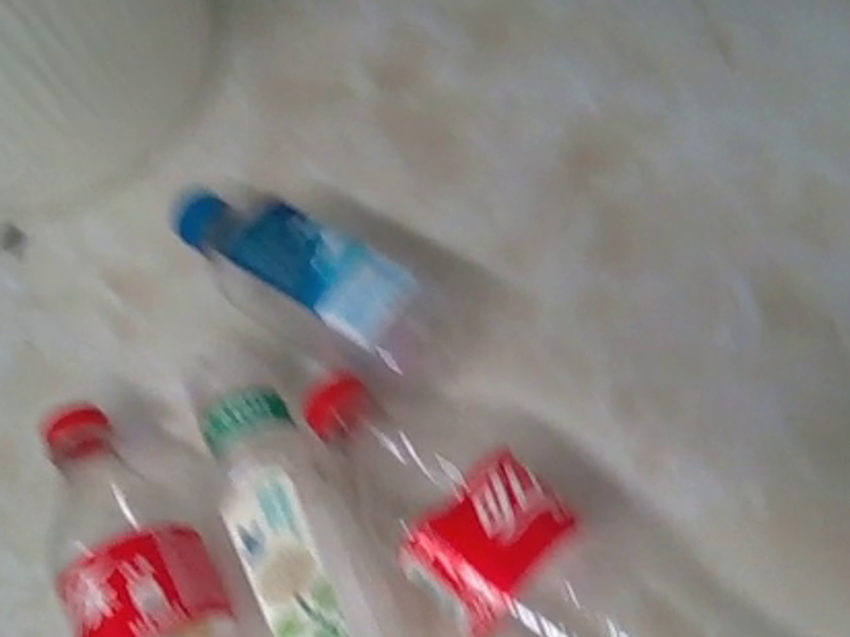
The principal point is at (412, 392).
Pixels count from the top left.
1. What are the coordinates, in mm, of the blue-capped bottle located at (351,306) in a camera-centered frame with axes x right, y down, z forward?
-27, -38, 356
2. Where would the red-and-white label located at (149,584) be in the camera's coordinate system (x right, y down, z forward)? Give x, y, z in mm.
-103, 75, 317
